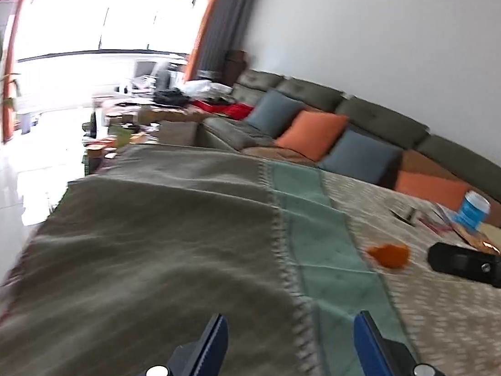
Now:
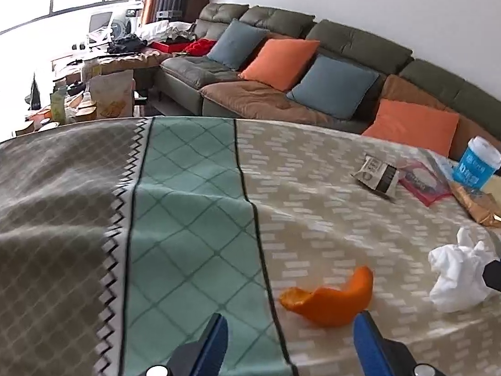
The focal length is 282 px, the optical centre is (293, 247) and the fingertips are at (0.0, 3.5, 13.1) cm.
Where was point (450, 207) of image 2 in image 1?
[452, 236]
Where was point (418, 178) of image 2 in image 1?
[430, 217]
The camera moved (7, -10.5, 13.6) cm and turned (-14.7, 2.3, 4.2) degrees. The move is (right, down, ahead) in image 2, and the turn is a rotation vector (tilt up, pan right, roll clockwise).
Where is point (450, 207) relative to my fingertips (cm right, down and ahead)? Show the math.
Match in image 1: (452, 236)
Lens distortion: large, but it mostly cancels out here
Corrected for the turn = (452, 236) rotated by (14.7, -2.3, -4.2) degrees = (441, 150)
Shift in y = 150 - 207 = -57 px
Pixels from centre = 150 - 247 = -97 px
Depth = (focal length * move down - pixels from centre * move ahead) / shift = (282 * (-10.5) - (-97) * 13.6) / (-57) = (-2961 - (-1319.2)) / (-57) = -1641.8 / (-57) = 28.8 cm
Right of the camera: about 18.2 cm
Down from the camera: about -4.6 cm
Offset = (right, down, depth) - fingertips = (18.2, -4.6, 28.8) - (0.0, 3.5, 13.1) = (18.2, -8.1, 15.7) cm
Would closing now pinch that exact spot? no
